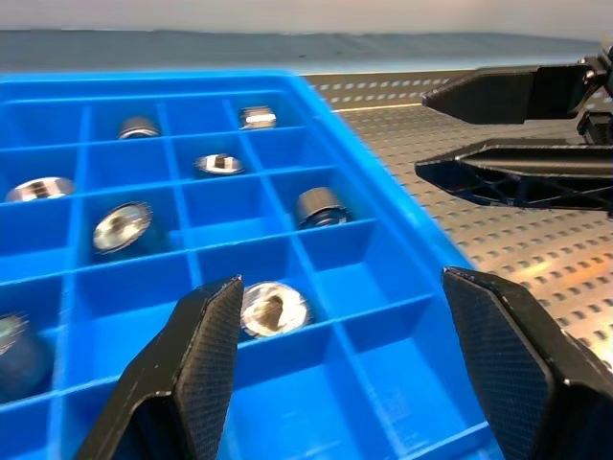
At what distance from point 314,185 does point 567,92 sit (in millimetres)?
147

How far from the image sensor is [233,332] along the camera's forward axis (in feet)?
0.312

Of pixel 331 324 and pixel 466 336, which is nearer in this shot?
pixel 466 336

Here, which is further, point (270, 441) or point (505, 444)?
point (270, 441)

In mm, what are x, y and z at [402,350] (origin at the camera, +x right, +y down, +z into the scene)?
(49, 60, 194)

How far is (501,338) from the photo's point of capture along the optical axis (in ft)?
0.242

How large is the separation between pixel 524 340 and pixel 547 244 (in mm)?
271

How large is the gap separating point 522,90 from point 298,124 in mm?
168

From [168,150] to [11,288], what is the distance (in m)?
0.124

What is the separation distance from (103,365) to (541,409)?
0.173 metres

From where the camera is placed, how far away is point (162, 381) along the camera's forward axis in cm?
6.1

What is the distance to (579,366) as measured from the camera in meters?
0.061

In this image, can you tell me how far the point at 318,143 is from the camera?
275 millimetres

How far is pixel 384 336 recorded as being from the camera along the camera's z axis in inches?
7.41

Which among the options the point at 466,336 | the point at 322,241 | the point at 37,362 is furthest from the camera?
the point at 322,241

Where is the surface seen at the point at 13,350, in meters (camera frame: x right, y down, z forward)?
(-0.111, 0.044, 0.141)

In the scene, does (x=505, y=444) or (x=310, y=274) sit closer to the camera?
(x=505, y=444)

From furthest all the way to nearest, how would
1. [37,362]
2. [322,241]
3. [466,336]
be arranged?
1. [322,241]
2. [37,362]
3. [466,336]

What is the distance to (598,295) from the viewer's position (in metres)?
0.259

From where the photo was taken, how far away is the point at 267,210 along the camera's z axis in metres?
0.239

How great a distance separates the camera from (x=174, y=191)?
22.0 cm

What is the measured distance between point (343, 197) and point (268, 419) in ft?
0.464

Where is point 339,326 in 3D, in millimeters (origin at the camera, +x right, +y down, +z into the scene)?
(14, 40, 163)
